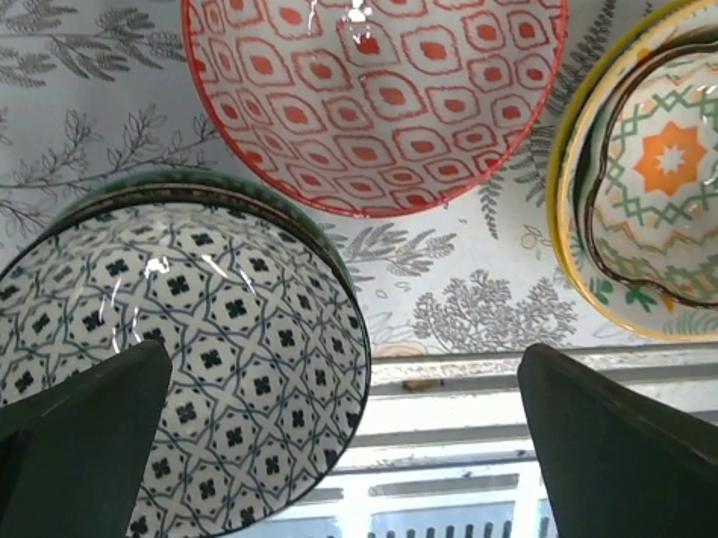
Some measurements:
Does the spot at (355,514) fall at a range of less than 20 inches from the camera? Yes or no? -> Yes
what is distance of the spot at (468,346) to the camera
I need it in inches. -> 11.1 inches
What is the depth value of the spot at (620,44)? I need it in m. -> 0.187 meters
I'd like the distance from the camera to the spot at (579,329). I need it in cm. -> 28.8 centimeters
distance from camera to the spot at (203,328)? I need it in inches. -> 8.6 inches
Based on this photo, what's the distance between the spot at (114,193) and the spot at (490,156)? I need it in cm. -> 11.9 centimeters
